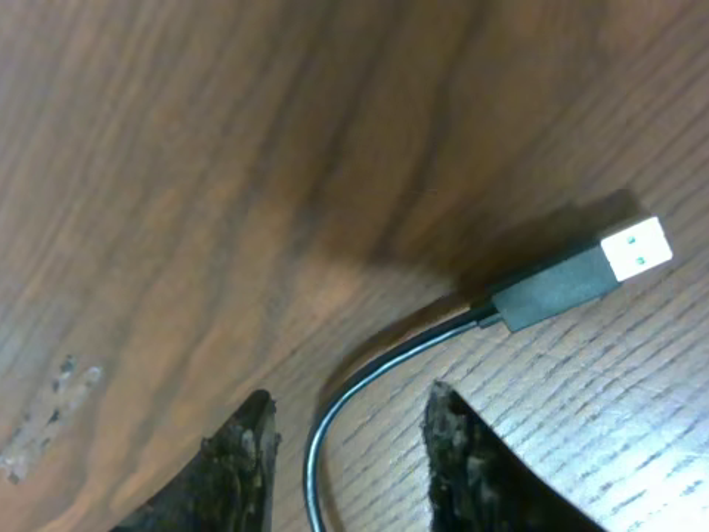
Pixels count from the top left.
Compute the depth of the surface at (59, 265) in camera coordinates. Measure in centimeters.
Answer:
17.8 centimeters.
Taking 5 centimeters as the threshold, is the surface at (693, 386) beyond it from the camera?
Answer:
Yes.
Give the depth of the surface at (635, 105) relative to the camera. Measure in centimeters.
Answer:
11.5 centimeters.
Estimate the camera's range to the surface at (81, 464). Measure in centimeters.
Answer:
19.1 centimeters.
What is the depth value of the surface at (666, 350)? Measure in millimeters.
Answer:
121 millimeters.
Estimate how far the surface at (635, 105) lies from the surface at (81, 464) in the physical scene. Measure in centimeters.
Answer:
22.7 centimeters.
